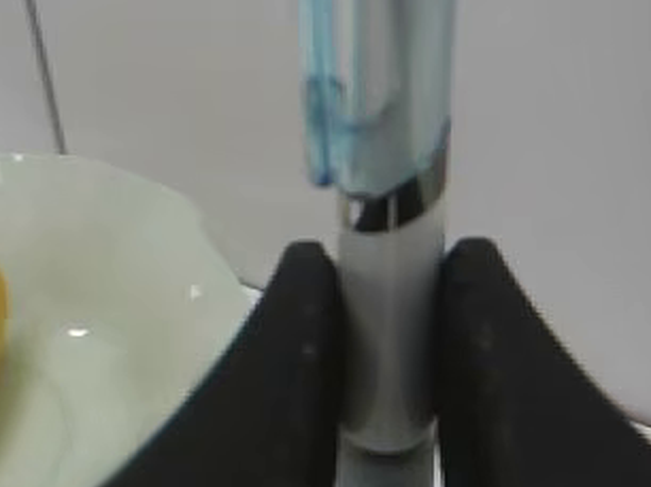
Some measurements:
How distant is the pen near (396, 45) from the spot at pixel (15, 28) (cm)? 39.9
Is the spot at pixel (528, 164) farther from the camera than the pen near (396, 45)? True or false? true
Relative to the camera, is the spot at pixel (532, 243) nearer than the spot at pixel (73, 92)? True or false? true
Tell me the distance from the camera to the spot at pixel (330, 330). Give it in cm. 10.1
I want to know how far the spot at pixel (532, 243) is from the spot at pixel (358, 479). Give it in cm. 25.4
